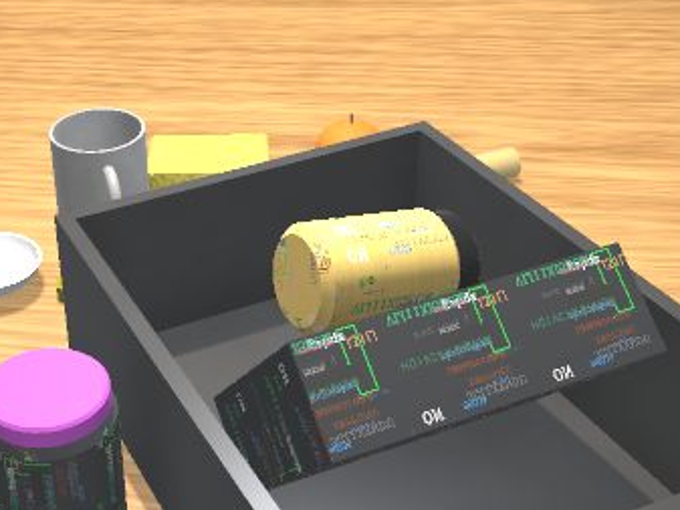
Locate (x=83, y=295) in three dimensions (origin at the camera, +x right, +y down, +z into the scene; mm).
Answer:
(-172, 28, 807)

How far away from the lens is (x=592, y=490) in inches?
31.32

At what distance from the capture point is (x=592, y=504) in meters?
0.79

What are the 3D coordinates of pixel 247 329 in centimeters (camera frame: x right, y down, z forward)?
(-7.0, 5.6, 91.9)

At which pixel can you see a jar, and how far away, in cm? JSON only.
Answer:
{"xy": [370, 265], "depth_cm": 73.4}

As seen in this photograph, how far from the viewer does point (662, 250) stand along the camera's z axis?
3.389 ft

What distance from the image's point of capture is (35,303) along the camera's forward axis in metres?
0.94

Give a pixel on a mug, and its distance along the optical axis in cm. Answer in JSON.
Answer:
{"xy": [97, 168], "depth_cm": 96.2}

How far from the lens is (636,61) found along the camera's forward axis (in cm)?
133.6

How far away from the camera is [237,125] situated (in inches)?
47.27

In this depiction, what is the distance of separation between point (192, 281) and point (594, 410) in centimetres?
29.1

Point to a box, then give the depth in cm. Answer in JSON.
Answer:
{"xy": [436, 365], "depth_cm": 67.5}

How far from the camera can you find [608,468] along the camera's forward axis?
2.667ft

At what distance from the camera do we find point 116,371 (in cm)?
78.1
